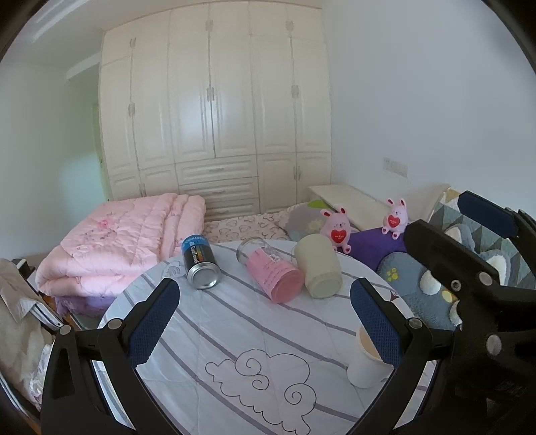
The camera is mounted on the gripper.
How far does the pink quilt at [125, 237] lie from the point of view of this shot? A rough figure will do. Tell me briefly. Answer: 34 inches from the camera.
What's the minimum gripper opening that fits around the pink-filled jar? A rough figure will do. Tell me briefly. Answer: 2 inches or so.
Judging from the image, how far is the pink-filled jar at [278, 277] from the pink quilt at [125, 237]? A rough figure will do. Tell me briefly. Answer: Around 35 inches.
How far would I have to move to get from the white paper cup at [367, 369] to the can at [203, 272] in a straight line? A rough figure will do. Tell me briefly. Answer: Looks like 11 inches.
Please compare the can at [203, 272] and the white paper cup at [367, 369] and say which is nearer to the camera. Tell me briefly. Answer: The white paper cup, I think.
